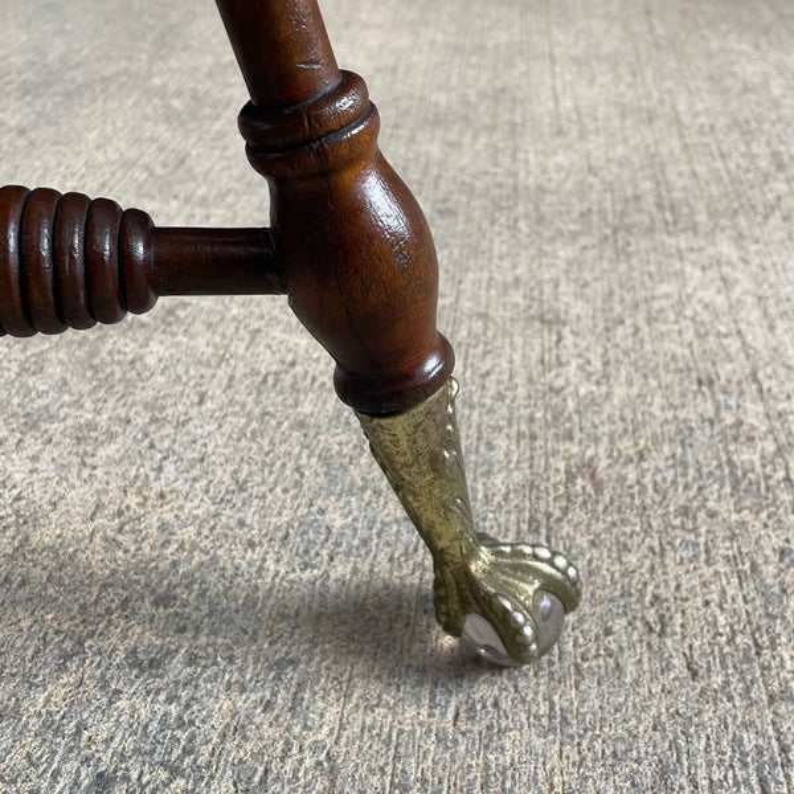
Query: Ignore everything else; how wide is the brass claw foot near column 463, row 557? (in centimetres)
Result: 4.0 centimetres, roughly.
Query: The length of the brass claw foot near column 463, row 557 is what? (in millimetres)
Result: I'd put the brass claw foot near column 463, row 557 at 108 millimetres.
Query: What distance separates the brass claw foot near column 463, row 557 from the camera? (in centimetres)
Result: The depth is 64.1 centimetres.
